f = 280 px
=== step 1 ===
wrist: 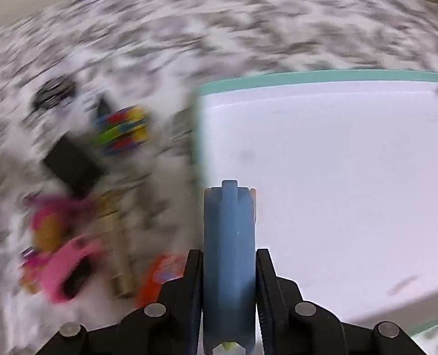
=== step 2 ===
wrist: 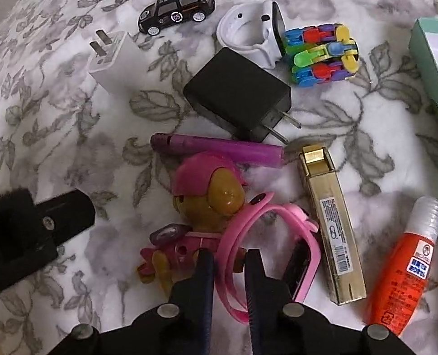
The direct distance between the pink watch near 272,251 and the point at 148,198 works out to 8.4 cm.
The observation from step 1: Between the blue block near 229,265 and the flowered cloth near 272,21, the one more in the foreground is the blue block.
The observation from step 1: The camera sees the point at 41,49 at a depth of 35.9 cm.
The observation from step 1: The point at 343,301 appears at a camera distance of 17.1 cm.
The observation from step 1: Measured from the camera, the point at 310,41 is 28.9 cm away.
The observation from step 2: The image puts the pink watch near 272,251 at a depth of 14.4 cm.
